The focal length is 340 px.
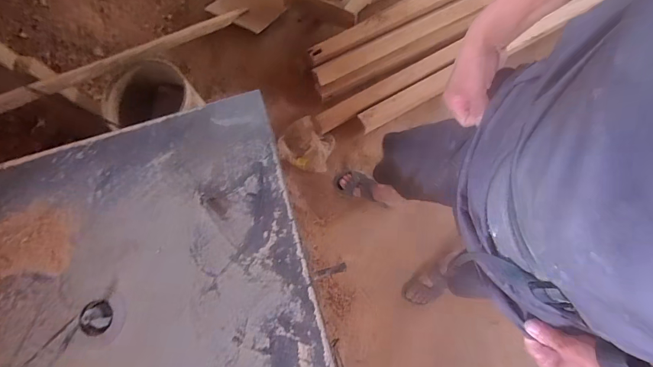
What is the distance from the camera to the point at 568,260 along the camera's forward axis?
11.08 inches

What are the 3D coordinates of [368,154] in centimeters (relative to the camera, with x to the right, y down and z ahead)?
(17.4, -12.0, 142.3)

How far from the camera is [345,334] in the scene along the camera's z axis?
124.8cm

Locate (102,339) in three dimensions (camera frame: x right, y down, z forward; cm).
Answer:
(-35.2, 24.5, 53.6)

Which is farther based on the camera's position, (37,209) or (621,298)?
(37,209)

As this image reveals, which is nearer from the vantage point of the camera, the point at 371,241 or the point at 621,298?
the point at 621,298

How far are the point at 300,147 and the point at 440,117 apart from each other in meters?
0.613

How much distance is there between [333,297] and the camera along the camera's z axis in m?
1.282

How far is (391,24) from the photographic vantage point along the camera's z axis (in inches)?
56.72

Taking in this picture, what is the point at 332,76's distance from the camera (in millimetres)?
1436

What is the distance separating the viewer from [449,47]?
58.63 inches

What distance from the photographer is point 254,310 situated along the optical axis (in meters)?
0.532

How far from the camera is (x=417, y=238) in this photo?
53.73 inches

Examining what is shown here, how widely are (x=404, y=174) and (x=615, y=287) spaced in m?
0.522

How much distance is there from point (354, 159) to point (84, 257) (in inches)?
40.35

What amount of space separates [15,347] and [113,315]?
15.6 centimetres

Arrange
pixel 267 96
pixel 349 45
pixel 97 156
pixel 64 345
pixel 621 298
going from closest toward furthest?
pixel 621 298 → pixel 64 345 → pixel 97 156 → pixel 349 45 → pixel 267 96

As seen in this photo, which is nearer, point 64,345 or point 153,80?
point 64,345

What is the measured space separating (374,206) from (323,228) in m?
0.223

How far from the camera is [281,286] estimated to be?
1.773ft

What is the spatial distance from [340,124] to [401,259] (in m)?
0.604

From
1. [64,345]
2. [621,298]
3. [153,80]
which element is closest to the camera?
[621,298]

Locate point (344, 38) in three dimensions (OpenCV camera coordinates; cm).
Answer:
(7.5, -59.8, 140.9)
